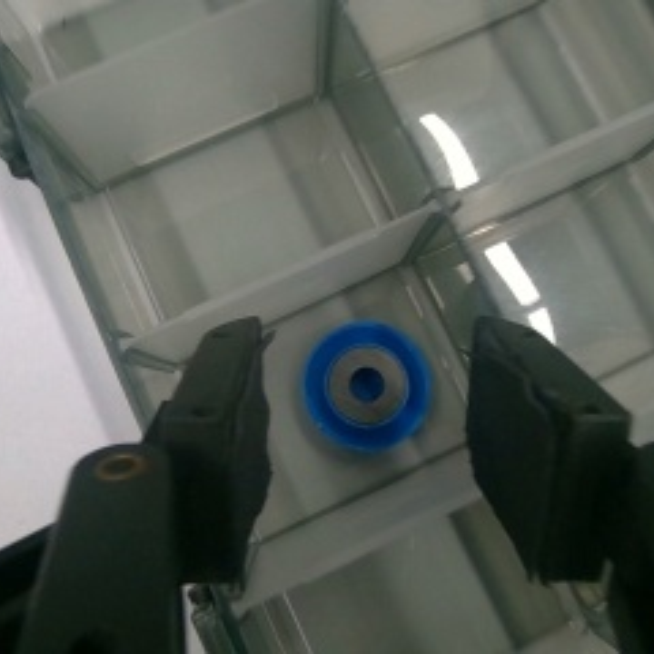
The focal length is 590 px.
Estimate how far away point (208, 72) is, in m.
0.122
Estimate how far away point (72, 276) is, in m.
0.146
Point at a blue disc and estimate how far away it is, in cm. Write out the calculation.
Position in the image: (366, 371)
Edge pixels: (366, 322), (366, 450)
Span in pixels = 450 - 322 = 128 px
Actual span ~ 2.8 cm
Distance = focal length * actual span / span in pixels = 590 * 2.8 / 128 = 12.9 cm
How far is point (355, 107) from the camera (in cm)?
13.4
